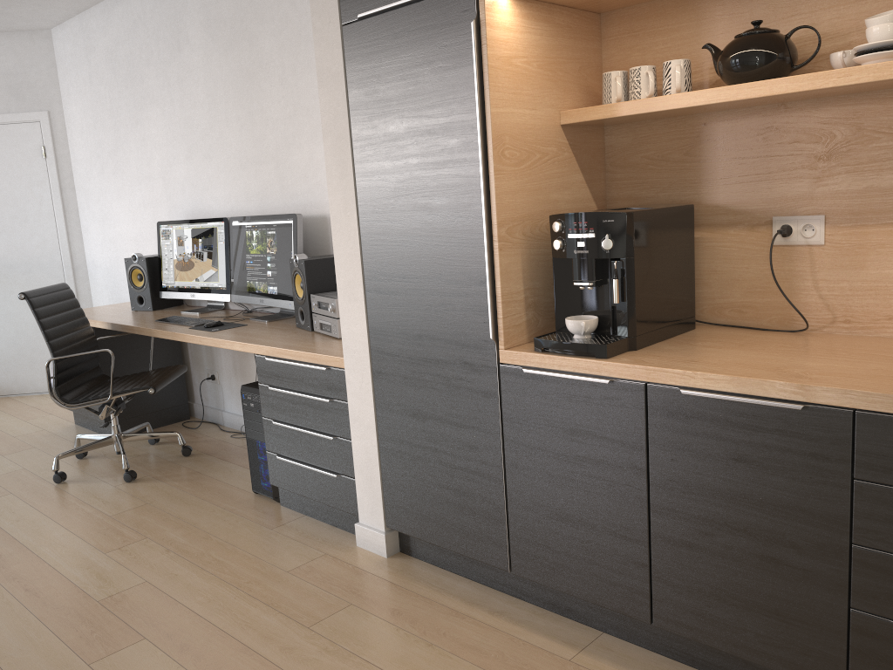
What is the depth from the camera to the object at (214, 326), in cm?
389.0
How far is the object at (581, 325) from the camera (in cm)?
224.2
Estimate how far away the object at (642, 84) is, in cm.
234.8
